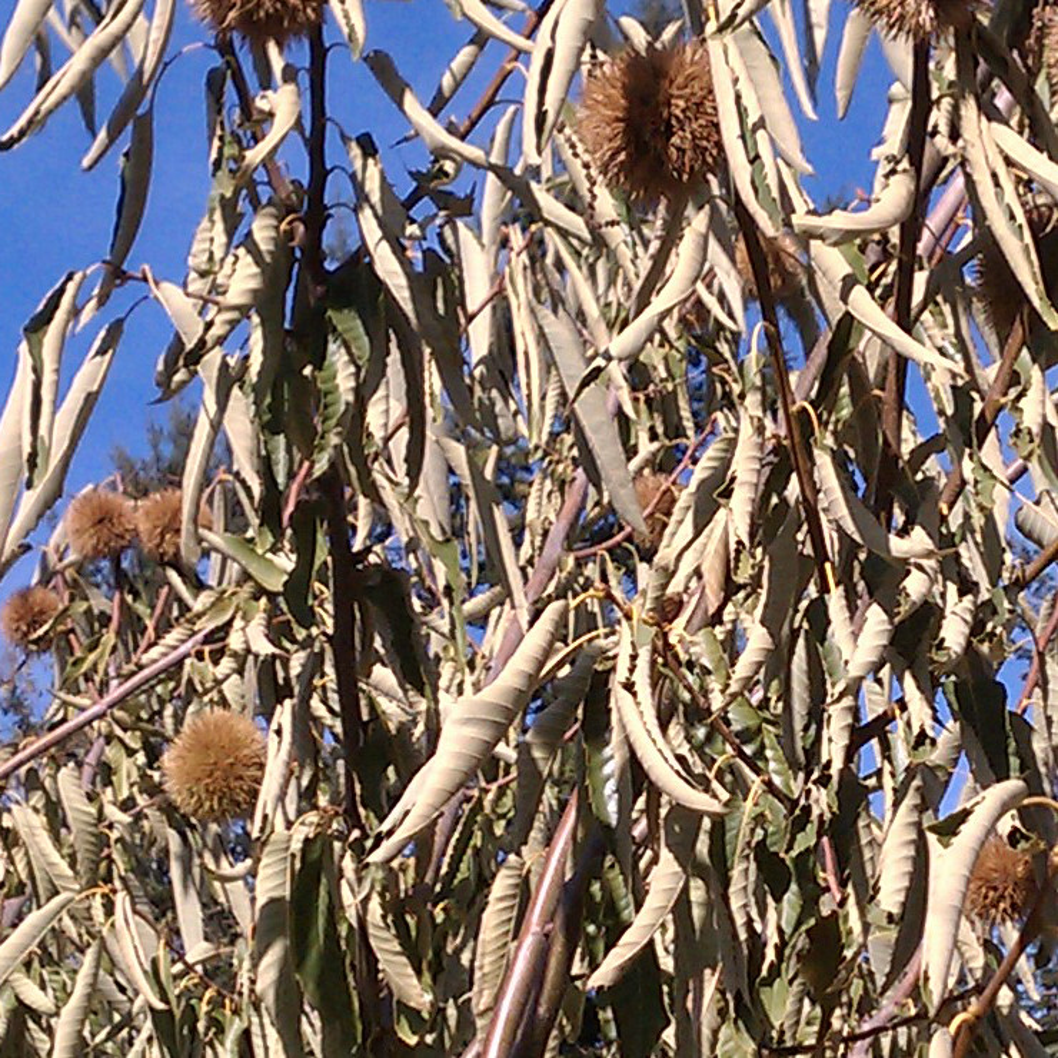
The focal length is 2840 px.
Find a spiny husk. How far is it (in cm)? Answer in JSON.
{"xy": [652, 120], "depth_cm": 120.9}
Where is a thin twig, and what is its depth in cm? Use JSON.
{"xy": [905, 285], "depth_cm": 117.0}
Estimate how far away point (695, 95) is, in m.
1.199
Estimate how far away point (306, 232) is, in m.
1.211
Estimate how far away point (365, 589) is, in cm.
128.5
